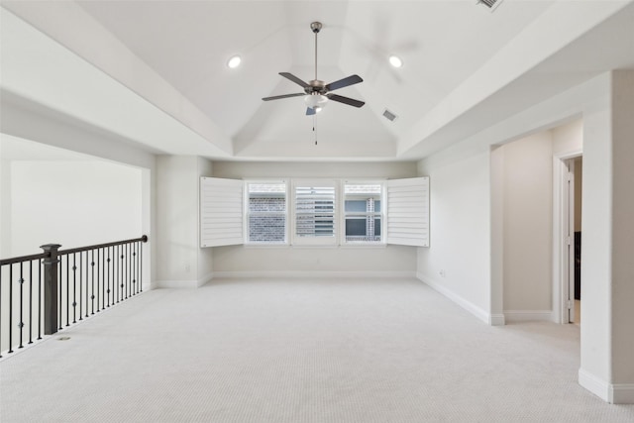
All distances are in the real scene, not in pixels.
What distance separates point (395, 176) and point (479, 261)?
2.81 metres

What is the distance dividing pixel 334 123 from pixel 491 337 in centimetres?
389

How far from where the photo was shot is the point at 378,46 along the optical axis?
337cm

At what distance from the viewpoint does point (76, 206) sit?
226 inches

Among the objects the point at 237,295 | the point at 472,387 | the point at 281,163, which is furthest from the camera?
the point at 281,163

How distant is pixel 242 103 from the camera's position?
4.47m

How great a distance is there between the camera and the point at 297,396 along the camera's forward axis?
230 centimetres

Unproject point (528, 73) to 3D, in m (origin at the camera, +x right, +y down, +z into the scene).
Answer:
(1.55, -1.01, 2.22)

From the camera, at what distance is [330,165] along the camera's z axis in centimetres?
637

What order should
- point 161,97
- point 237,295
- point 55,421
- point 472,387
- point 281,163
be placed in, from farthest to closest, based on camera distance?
point 281,163 > point 237,295 > point 161,97 > point 472,387 > point 55,421

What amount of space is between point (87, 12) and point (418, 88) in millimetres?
3191

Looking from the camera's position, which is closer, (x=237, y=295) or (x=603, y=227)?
(x=603, y=227)

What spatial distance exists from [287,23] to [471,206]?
334 centimetres

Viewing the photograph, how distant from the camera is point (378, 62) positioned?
3664 millimetres

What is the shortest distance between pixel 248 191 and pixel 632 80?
5648 millimetres

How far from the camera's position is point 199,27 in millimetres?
2695

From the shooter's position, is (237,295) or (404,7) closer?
(404,7)

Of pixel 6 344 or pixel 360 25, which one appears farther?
pixel 6 344

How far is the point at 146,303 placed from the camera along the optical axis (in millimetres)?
4570

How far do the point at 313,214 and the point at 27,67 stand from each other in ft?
15.8

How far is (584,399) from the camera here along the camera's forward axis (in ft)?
7.47

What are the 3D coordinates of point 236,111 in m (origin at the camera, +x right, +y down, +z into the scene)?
(-1.22, -1.51, 4.57)

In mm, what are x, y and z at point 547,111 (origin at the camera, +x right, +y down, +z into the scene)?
(2168, -942, 2852)
